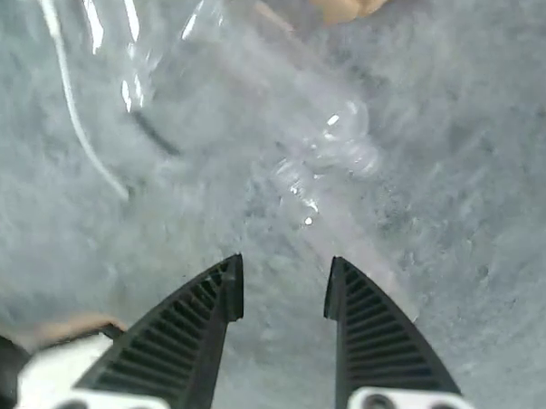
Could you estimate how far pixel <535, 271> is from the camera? About 25.8 centimetres
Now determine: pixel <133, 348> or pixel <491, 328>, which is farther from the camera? Pixel <491, 328>
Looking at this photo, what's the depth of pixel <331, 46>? About 21.1 centimetres
